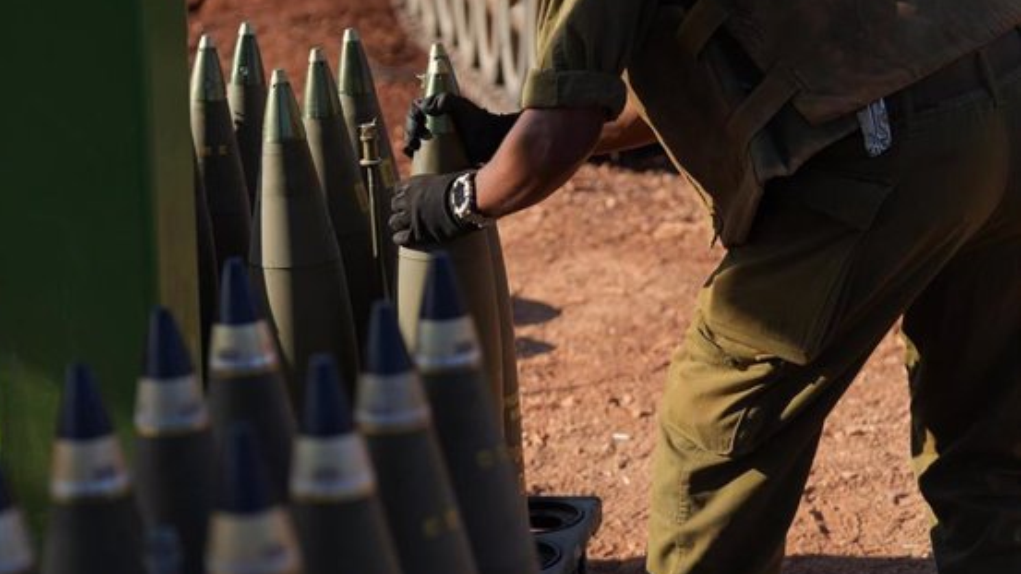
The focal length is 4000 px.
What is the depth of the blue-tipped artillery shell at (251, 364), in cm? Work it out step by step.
Edges: (226, 260), (281, 501)
Real span ≈ 31.0 cm
Span in pixels = sqrt((281 - 226)^2 + (501 - 260)^2) = 247 px
Distance = focal length * real span / span in pixels = 4000 * 31.0 / 247 = 502.0 cm
